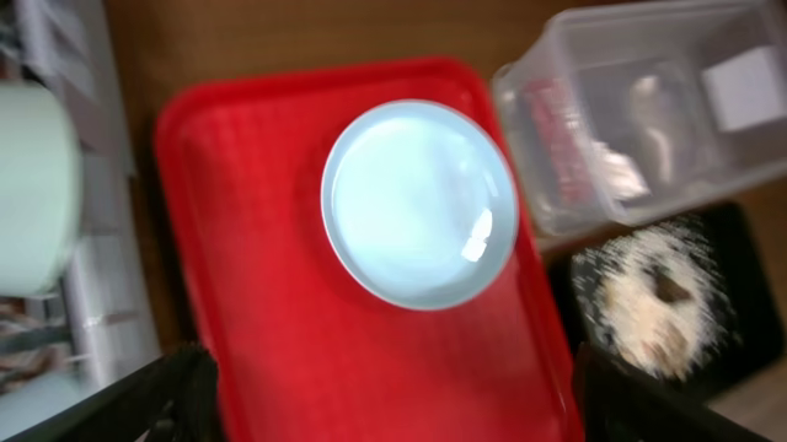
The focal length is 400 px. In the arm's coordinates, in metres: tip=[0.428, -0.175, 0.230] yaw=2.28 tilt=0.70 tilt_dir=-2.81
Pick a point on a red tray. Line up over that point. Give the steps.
Red tray: at (348, 368)
Spot straight below the gripper: (303, 315)
Offset right in the image ~ 0.037 m
Offset up in the image ~ -0.043 m
Image right, in the arm's axes = (cos(yaw), sin(yaw)) = (cos(2.28), sin(2.28)) = (-0.651, 0.759)
Image up, in the arm's axes = (-sin(yaw), cos(yaw)) = (-0.759, -0.651)
Move = offset right * image right + offset up * image up = 0.037 * (-0.651, 0.759) + (-0.043) * (-0.759, -0.651) = (0.009, 0.056) m
Goal = tip + move = (0.428, -0.175) + (0.009, 0.056) = (0.437, -0.119) m
Distance to move = sqrt(0.009**2 + 0.056**2) = 0.057 m
Lined up before moving (within 0.02 m)? 0.057 >= 0.02, so no
